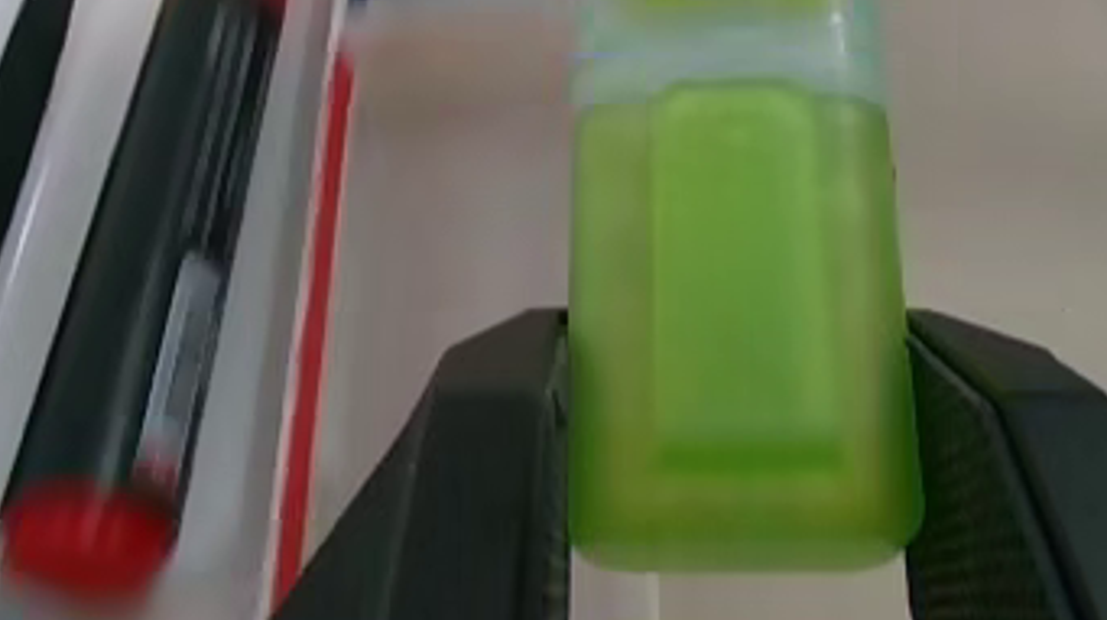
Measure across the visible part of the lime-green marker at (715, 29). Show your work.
Actual span ≈ 2.4 cm
Endpoints: (579, 29), (874, 29)
Span in pixels = 874 − 579 = 295 px
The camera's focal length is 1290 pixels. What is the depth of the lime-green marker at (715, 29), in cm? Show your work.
Depth = focal length × actual span ÷ span in pixels = 1290 × 2.4 ÷ 295 = 10.5 cm
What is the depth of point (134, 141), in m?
0.17
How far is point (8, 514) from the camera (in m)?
0.14
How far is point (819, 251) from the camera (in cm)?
9.3
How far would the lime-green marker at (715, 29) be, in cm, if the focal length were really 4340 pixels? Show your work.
Depth = focal length × actual span ÷ span in pixels = 4340 × 2.4 ÷ 295 = 35.3 cm
